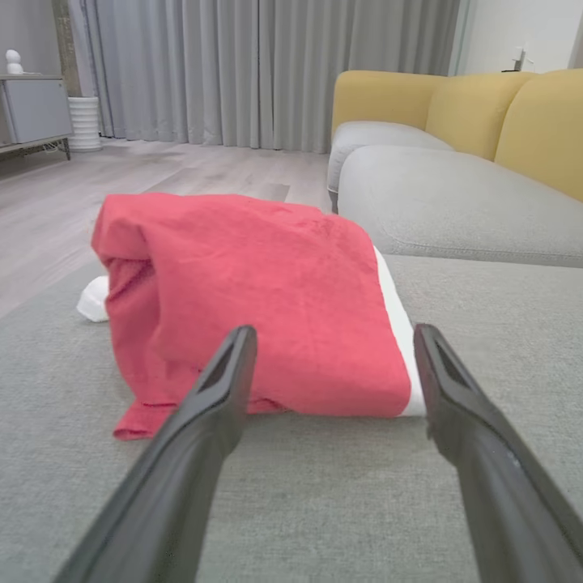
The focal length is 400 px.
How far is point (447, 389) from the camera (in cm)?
8.0
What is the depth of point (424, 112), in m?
2.599
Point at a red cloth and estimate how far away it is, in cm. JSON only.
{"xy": [221, 261], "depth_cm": 20.0}
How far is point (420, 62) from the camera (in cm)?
324.1
